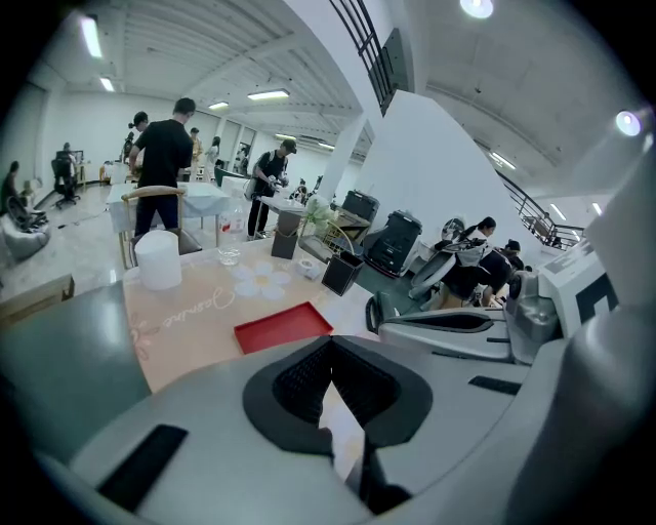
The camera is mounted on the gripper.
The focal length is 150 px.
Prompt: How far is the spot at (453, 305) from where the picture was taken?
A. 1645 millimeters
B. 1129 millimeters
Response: B.

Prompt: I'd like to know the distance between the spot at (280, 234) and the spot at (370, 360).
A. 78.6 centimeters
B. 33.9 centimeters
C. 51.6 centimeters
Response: C.

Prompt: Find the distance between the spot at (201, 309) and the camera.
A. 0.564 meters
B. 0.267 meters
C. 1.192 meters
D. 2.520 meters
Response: B.

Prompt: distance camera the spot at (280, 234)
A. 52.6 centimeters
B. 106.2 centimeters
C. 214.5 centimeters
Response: A.

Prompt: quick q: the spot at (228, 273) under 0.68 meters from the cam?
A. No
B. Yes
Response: B.

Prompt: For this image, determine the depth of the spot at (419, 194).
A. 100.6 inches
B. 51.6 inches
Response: A.

